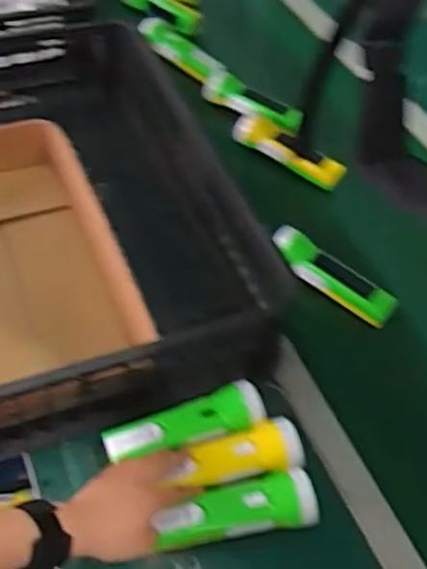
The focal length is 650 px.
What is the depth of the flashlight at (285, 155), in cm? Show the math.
Opposite edges: (235, 120), (341, 179)
Physical size ≈ 18.8 cm
Size in pixels = √((341 - 235)² + (179 - 120)²) = 121 px
Distance = focal length · physical size / size in pixels = 650 · 18.8 / 121 = 101.0 cm
